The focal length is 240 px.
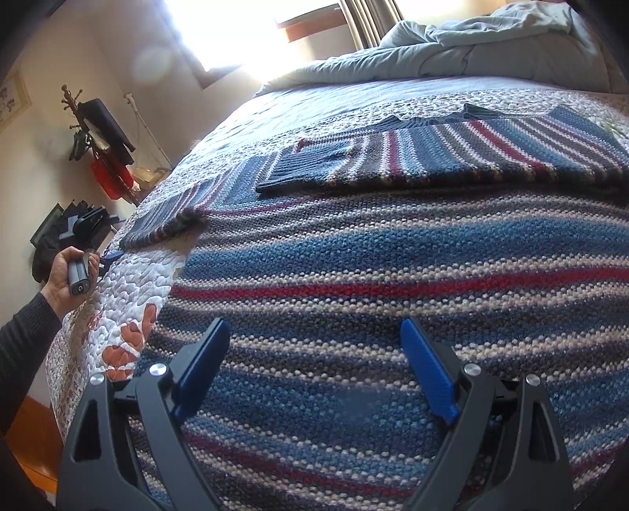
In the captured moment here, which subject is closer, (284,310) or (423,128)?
(284,310)

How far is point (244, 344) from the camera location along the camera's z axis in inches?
5.58

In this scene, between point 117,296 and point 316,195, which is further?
point 117,296

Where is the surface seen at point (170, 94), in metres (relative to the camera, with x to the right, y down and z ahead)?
(-1.388, -1.568, 1.561)

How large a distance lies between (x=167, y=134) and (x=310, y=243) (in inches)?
103.80

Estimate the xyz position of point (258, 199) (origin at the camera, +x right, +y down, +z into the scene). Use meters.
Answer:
(-0.065, -0.068, 0.259)

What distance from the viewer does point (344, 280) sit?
5.63 inches

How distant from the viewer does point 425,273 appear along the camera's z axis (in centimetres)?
12.4

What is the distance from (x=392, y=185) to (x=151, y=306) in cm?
28.9

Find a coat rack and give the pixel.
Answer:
(72, 104)

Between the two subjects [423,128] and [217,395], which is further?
[423,128]

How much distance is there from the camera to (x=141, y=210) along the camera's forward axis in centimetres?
59.1

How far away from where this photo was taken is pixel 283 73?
98.0 centimetres

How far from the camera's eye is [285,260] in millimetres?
174

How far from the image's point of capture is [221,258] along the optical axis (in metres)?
0.211

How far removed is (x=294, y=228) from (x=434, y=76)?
2.327 feet

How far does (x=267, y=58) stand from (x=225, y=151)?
1445 mm

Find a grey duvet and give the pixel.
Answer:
[472, 47]

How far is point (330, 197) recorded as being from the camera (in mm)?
202
